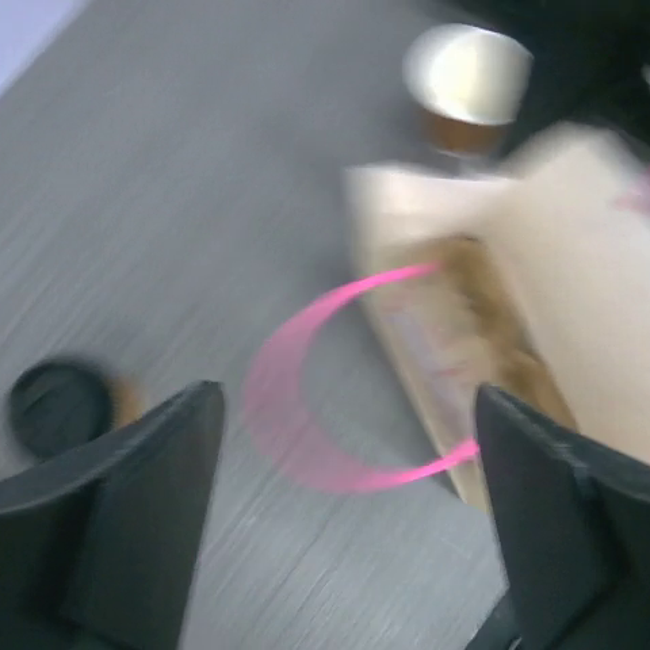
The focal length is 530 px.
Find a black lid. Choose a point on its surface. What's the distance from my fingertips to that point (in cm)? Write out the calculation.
Where the fingertips would meet: at (348, 393), depth: about 14.9 cm
Black lid: at (58, 406), depth: about 40.1 cm
Forward = object depth - fingertip depth = 40.1 - 14.9 = 25.2 cm
Right of the fingertips: about -22.6 cm
Down from the fingertips: about 4.2 cm
Straight-line distance = sqrt(forward^2 + right^2 + down^2) = sqrt(25.2^2 + (-22.6)^2 + 4.2^2) = 34.1 cm
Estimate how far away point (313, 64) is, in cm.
55.8
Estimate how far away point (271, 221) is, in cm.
53.0
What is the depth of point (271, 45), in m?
0.56
